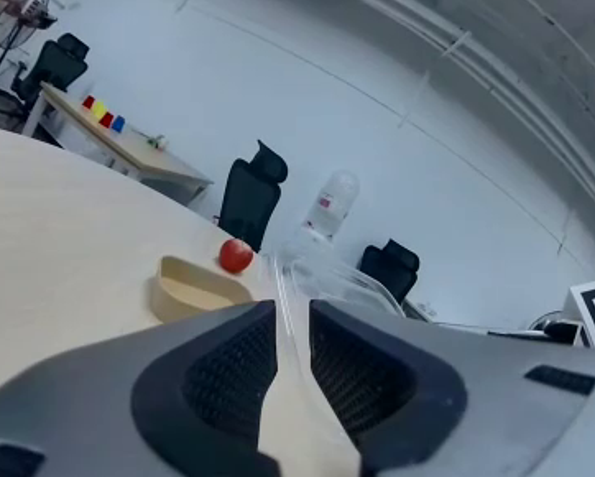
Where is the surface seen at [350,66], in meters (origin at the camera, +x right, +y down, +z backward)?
(0.528, -1.612, -1.973)

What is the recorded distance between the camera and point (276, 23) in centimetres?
189.4

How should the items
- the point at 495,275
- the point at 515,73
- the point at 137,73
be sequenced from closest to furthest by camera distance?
the point at 515,73 < the point at 137,73 < the point at 495,275

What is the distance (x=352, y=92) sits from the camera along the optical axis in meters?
2.008

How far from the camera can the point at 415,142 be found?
6.817 ft

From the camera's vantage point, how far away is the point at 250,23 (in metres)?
1.887

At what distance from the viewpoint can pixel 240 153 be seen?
205.6 cm

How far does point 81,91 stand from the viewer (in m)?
1.905

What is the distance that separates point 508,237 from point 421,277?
1113 millimetres

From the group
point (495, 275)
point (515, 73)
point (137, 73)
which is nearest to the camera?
point (515, 73)

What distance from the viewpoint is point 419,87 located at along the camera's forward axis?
2.010m

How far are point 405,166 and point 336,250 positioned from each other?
98.9 centimetres

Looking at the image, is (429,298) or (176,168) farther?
(429,298)

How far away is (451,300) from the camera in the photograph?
2.279 m

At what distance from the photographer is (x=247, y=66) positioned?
1.952m

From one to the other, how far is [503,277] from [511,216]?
0.648 m

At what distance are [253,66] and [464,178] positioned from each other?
7.639ft

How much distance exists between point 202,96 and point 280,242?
5.059ft

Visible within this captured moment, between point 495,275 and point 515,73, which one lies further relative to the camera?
point 495,275

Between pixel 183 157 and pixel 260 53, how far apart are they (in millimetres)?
1252

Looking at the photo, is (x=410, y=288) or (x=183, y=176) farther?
(x=410, y=288)

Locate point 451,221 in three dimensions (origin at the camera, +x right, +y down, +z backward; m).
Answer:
(1.460, -0.113, -2.178)

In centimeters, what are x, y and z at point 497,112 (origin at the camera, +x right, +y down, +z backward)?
(220.8, -124.7, -205.2)
